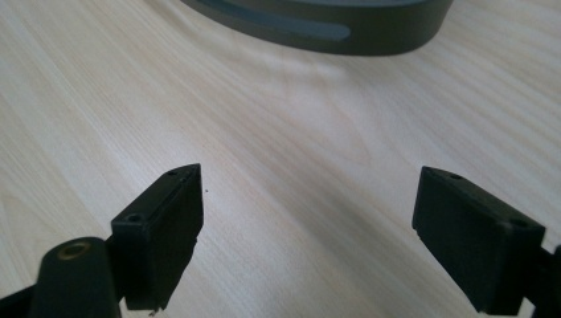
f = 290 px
(1) For my depth test, please say which of the surface at (435, 187) and the surface at (20, 149) is the farther object.
Solution: the surface at (20, 149)
(2) i need the depth for the surface at (347, 98)
Use metres.
Solution: around 0.155 meters
(3) Estimate how far from the lens the surface at (168, 225) is. Use metres.
Solution: around 0.073 meters
(4) Distance from camera to the surface at (102, 29): does it exceed 0.14 meters?
Solution: yes
(5) What's the distance to the surface at (90, 19) from the camera position, in metres?
Solution: around 0.192 meters
